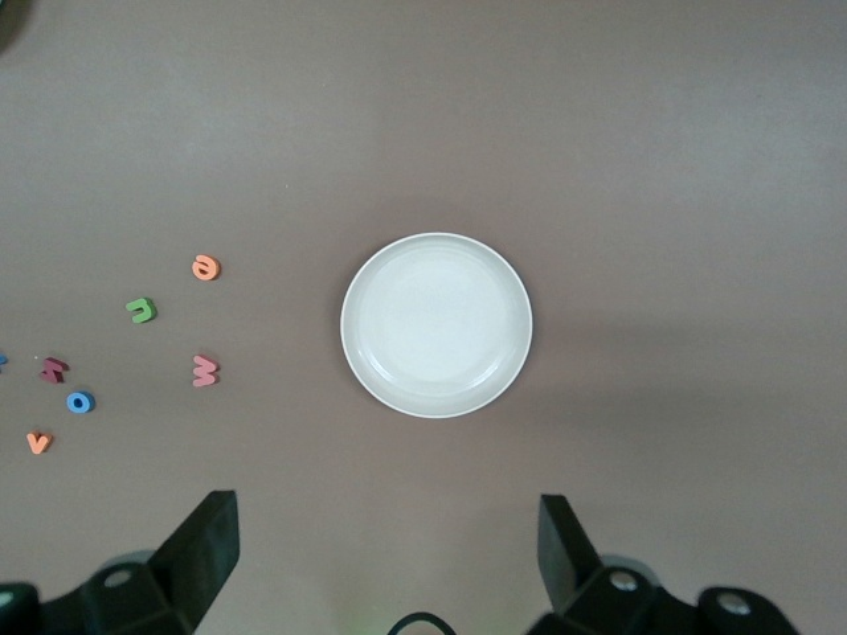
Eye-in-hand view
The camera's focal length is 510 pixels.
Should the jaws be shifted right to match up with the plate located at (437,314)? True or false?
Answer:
True.
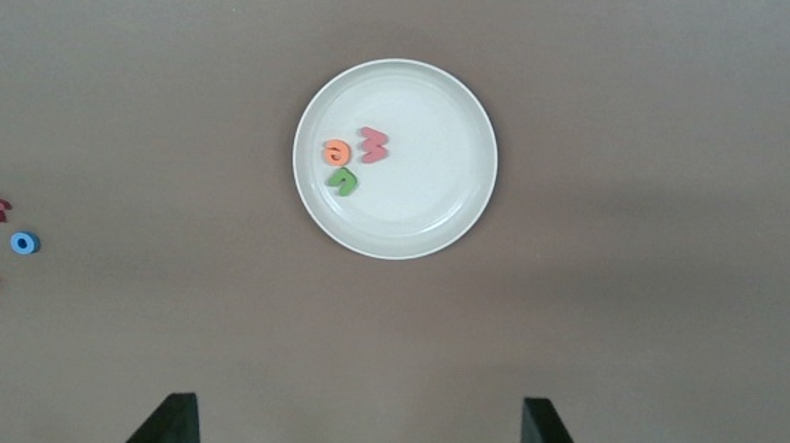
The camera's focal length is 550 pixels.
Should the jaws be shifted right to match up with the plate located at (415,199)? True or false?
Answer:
True.
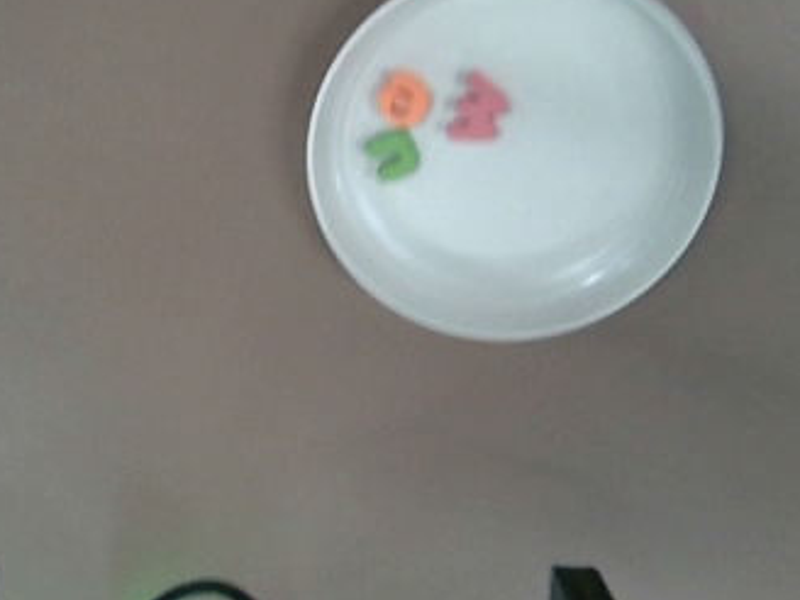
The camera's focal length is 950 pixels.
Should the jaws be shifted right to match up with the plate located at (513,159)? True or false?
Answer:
True.
